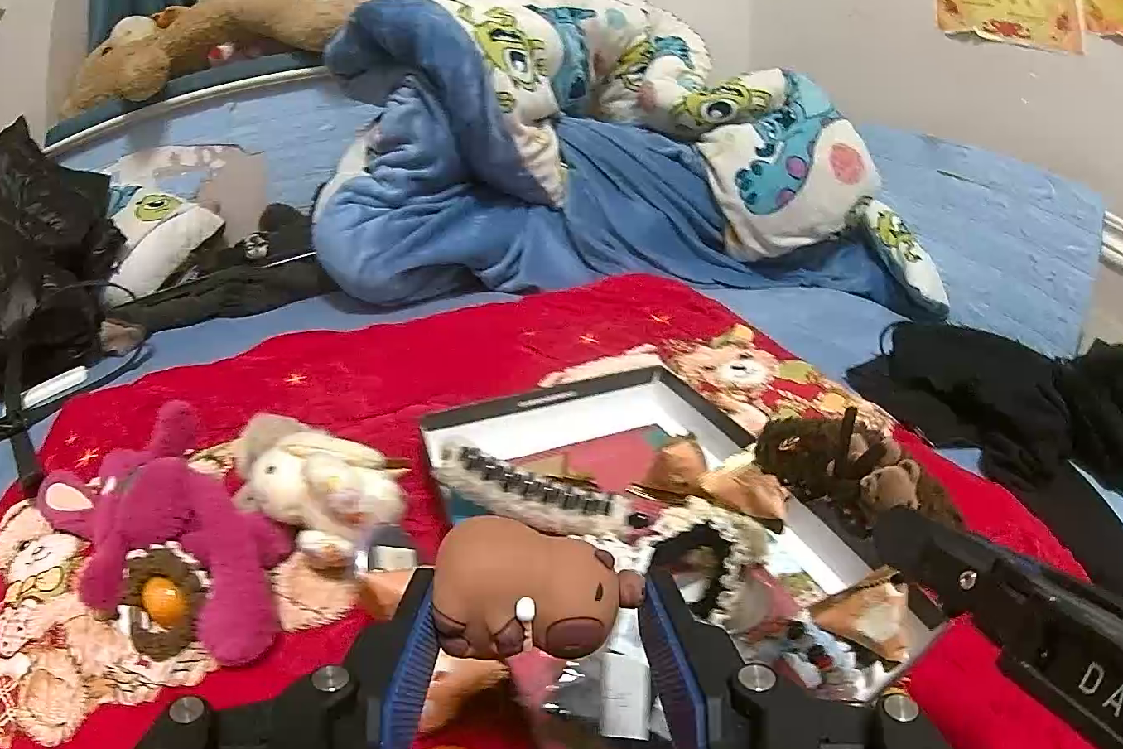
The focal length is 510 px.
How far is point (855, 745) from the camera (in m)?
0.061
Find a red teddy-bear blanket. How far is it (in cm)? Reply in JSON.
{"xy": [343, 382], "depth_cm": 50.0}
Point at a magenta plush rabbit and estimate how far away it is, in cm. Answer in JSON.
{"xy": [150, 498], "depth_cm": 25.1}
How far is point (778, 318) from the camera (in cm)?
68.5
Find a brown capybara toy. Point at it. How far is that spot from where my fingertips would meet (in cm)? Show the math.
Where the fingertips would meet: at (539, 579), depth ≈ 13.1 cm
Brown capybara toy: at (504, 576), depth ≈ 10.4 cm
Forward = object depth − fingertip depth = 10.4 − 13.1 = -2.7 cm
Right of the fingertips ≈ -0.7 cm
Down from the fingertips ≈ -0.8 cm
Distance = √(forward² + right² + down²) = √((-2.7)² + (-0.7)² + (-0.8)²) = 2.9 cm
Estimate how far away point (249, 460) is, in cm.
31.9
